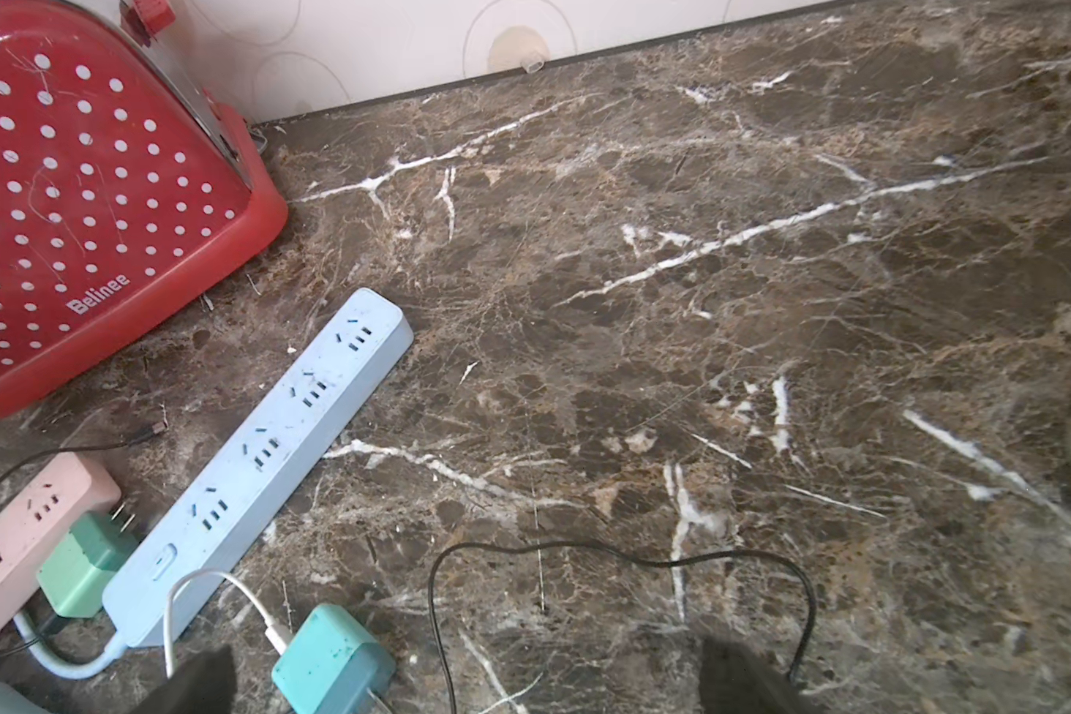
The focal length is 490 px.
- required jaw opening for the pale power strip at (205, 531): 0.049 m
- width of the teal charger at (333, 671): 0.048 m
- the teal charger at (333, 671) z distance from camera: 0.232 m
